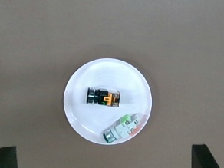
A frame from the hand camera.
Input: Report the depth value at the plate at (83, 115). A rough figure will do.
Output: 63 centimeters
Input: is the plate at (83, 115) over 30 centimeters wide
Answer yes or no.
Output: No
